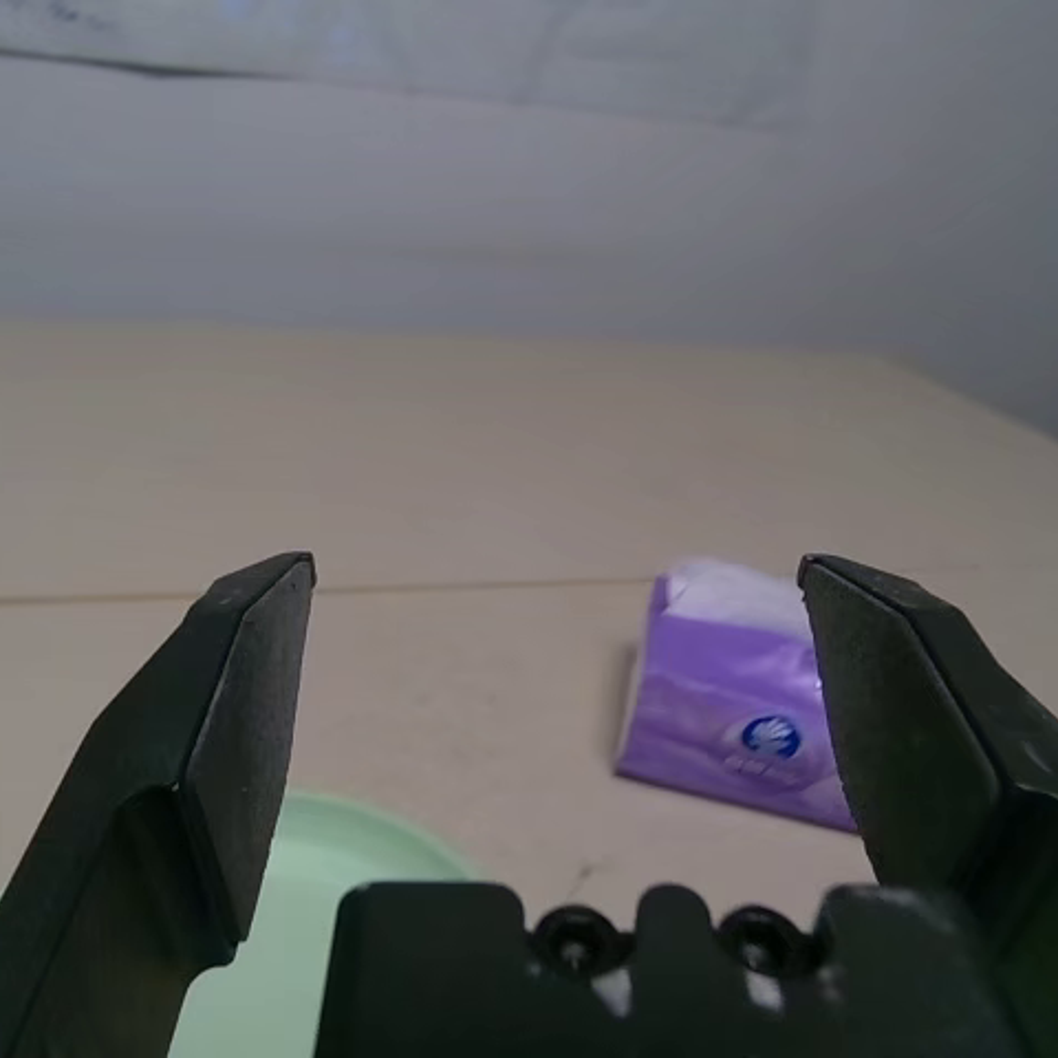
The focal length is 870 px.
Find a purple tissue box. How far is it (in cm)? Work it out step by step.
Pixel: (741, 717)
Edges: (730, 802), (785, 577)
Size in the image = sqrt((785 - 730)^2 + (802 - 577)^2) = 232 px
Real size ≈ 10.5 cm
Depth = focal length * real size / size in the image = 870 * 10.5 / 232 = 39.4 cm
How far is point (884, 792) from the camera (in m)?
0.096
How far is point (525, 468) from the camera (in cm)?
70.9
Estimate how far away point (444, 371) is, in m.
0.917
